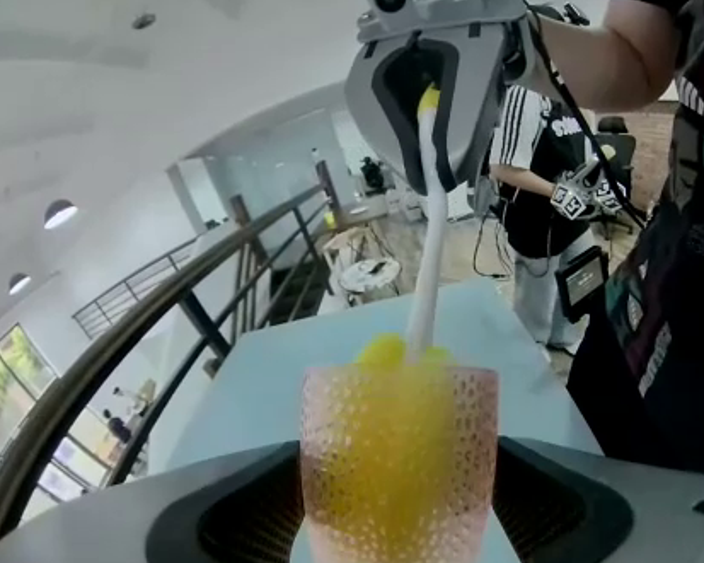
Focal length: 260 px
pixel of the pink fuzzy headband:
Not in the image.
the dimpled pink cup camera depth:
2.2 inches.
